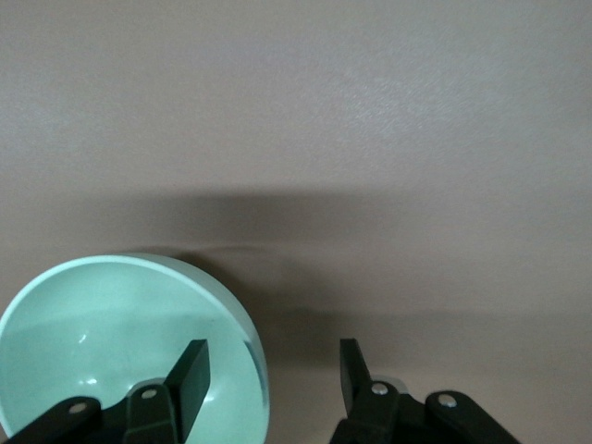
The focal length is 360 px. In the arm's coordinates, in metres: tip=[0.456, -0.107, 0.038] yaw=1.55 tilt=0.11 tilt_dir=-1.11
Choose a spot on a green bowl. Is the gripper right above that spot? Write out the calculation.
Green bowl: at (102, 324)
Going straight down, the gripper lands at: (285, 314)
Error right in the picture: about -0.104 m
Error up in the picture: about -0.002 m
Picture right, in the arm's axes = (cos(yaw), sin(yaw)) = (cos(1.55), sin(1.55)) = (0.021, 1.000)
Picture up, in the arm's axes = (-sin(yaw), cos(yaw)) = (-1.000, 0.021)
Move = error right * picture right + error up * picture up = -0.104 * (0.021, 1.000) + (-0.002) * (-1.000, 0.021) = (0.000, -0.104) m
Target = tip + move = (0.456, -0.107) + (0.000, -0.104) = (0.456, -0.211) m
Length of the move = sqrt(0.000^2 + (-0.104)^2) = 0.104 m
Lined up (within 0.02 m)? 0.104 >= 0.02, so no
